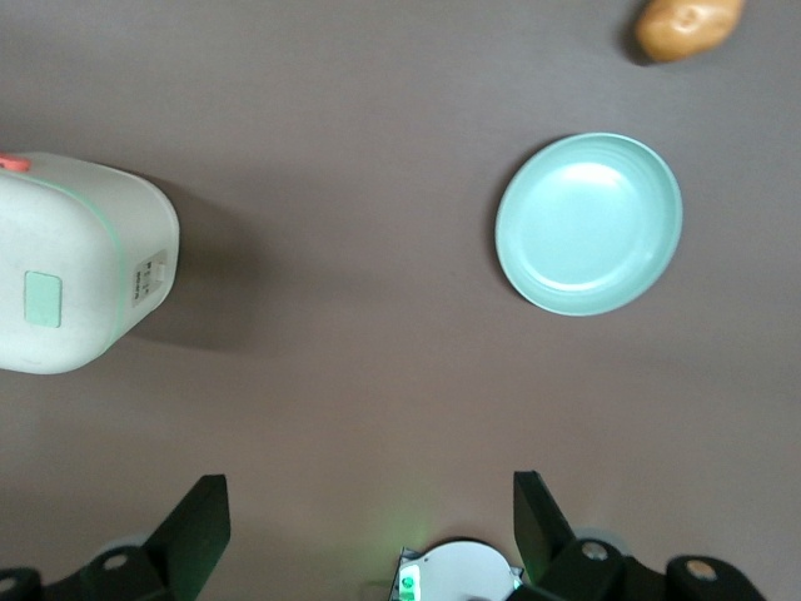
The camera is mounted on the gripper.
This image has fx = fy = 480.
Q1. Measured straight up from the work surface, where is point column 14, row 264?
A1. 179 millimetres.

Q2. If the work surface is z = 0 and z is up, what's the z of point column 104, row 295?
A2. 160 millimetres.

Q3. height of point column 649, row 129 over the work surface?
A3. 0 millimetres.

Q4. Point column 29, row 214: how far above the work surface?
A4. 176 millimetres.

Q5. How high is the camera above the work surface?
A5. 533 millimetres.

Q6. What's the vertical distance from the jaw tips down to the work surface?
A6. 405 millimetres.

